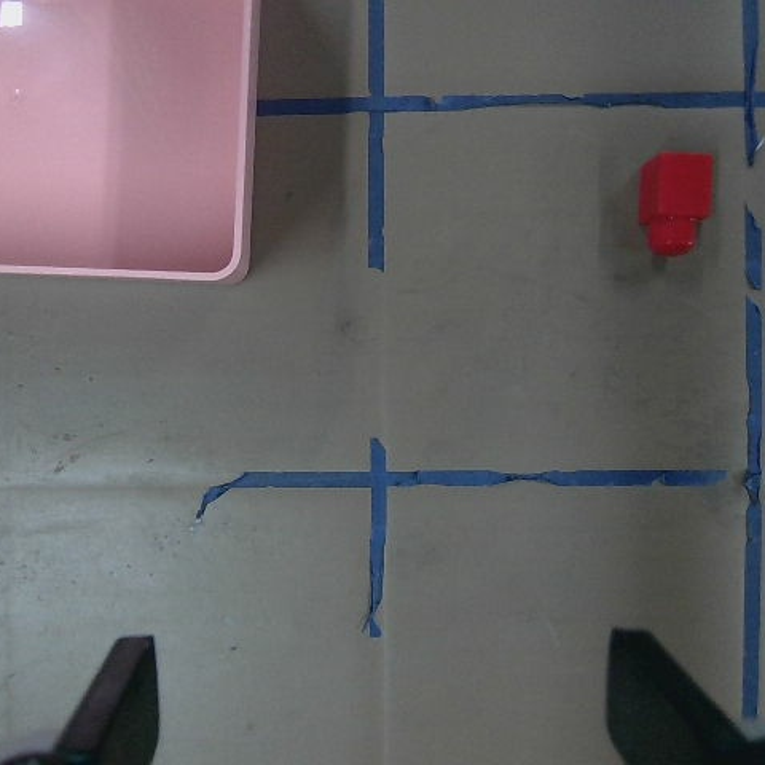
Along the approach direction, how far is the red block at (676,184) past the fingertips? Answer: 29.5 cm
State whether the red block at (676,184) appears left or right of the gripper. Answer: right
In the wrist image, what vertical offset does the red block at (676,184) have from the end effector's pointing axis? Answer: 14.3 cm up
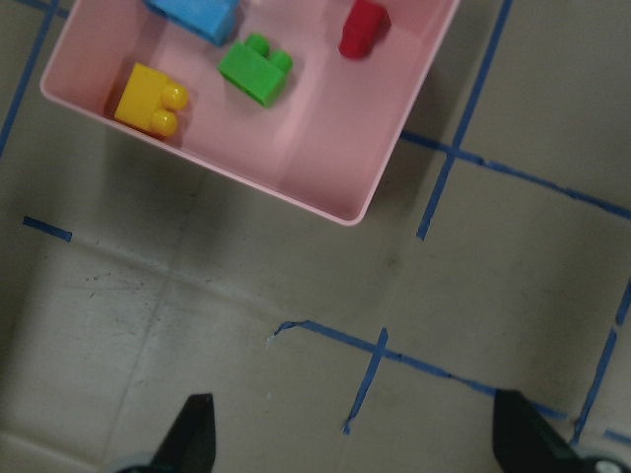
Along the approach direction, how far is the yellow block at (152,94) past the fingertips? Answer: 34.7 cm
State whether the yellow block at (152,94) appears left or right of the gripper. Answer: left
In the wrist image, what vertical offset does the yellow block at (152,94) have from the end effector's pointing axis? Answer: 17.2 cm up
